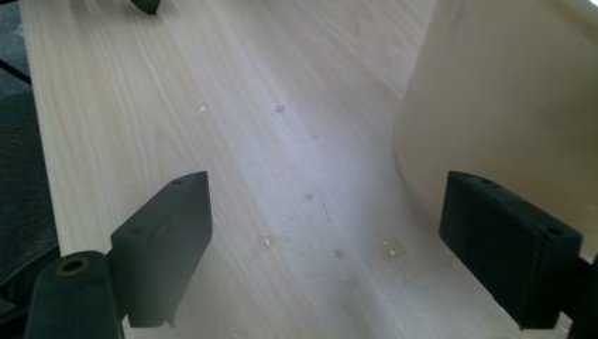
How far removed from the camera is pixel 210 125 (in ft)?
0.68

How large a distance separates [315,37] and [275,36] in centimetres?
3.2

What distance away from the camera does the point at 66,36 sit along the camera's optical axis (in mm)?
250

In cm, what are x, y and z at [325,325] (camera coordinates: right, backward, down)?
(1.3, -14.8, 7.6)

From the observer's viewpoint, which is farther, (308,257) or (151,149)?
(151,149)

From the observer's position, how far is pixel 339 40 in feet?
0.79

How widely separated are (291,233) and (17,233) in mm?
335

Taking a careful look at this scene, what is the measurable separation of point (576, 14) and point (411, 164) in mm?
104

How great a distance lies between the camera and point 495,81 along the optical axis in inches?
3.75

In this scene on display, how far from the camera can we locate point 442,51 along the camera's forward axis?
0.399 ft

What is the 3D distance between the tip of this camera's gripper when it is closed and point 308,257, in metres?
0.07

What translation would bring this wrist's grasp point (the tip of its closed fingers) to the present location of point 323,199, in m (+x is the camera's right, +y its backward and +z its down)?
(0.006, -0.066, 0.011)

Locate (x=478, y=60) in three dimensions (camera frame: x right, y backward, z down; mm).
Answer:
(59, -99, -36)

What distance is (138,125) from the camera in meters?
0.21

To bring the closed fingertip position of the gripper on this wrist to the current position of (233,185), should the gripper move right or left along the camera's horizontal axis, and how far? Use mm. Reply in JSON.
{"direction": "left", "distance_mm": 48}

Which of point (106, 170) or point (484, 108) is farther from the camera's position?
point (106, 170)

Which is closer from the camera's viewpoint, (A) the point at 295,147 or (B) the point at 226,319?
(B) the point at 226,319

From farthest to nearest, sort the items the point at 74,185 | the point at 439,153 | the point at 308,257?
the point at 74,185, the point at 308,257, the point at 439,153

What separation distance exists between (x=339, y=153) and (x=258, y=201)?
58 mm

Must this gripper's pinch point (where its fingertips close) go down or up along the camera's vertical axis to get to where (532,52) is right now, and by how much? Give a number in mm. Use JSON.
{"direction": "up", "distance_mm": 37}

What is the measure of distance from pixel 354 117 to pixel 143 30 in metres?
0.19

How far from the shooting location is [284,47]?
0.781ft

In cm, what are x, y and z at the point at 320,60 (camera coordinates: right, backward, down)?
(1.7, -23.1, -8.2)

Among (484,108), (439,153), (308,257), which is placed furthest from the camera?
(308,257)

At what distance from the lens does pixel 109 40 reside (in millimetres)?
247

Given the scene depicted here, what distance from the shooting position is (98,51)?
241 mm

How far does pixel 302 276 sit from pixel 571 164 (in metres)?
0.12
